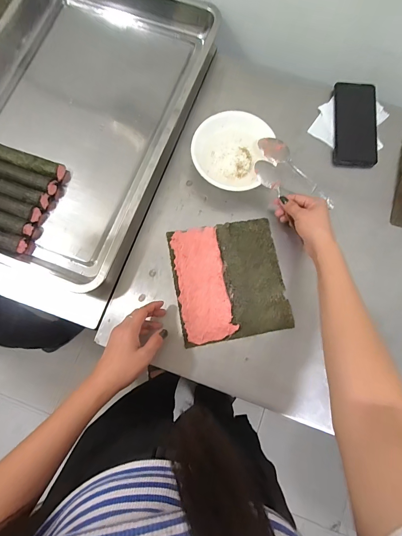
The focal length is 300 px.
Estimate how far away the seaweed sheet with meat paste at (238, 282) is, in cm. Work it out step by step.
Edge pixels: (220, 224), (239, 338)
True span across the line of sight ≈ 19.5 cm
Span in the image = √((239 − 220)² + (338 − 224)²) = 116 px
Distance from the camera = focal length × true span ÷ span in the image = 300 × 19.5 ÷ 116 = 50.4 cm
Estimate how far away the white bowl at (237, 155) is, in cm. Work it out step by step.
Edge pixels: (192, 137), (275, 137)
True span across the line of sight ≈ 14.8 cm
Span in the image = 275 − 192 = 83 px
Distance from the camera = focal length × true span ÷ span in the image = 300 × 14.8 ÷ 83 = 53.5 cm
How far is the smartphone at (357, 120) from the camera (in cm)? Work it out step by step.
Edge pixels: (355, 83), (354, 168)
True span across the line of sight ≈ 16.0 cm
Span in the image = √((355 − 354)² + (168 − 83)²) = 85 px
Distance from the camera = focal length × true span ÷ span in the image = 300 × 16.0 ÷ 85 = 56.5 cm
